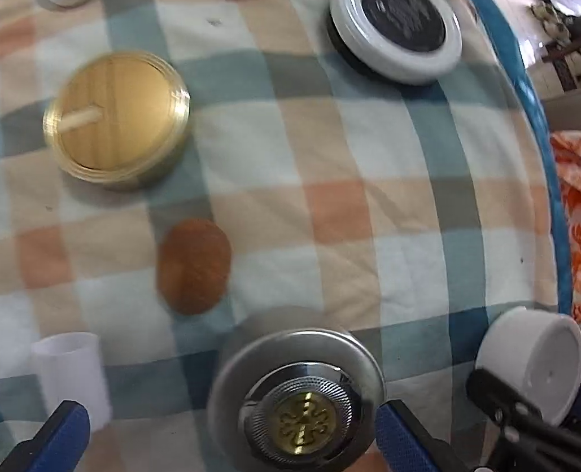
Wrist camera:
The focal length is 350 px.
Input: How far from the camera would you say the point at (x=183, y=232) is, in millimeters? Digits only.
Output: 181
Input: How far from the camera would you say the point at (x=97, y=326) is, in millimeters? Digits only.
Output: 170
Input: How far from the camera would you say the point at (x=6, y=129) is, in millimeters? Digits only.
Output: 162
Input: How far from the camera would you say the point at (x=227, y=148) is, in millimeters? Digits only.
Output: 190
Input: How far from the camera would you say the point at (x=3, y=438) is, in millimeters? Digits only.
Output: 147
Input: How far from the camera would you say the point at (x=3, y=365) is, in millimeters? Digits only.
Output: 152
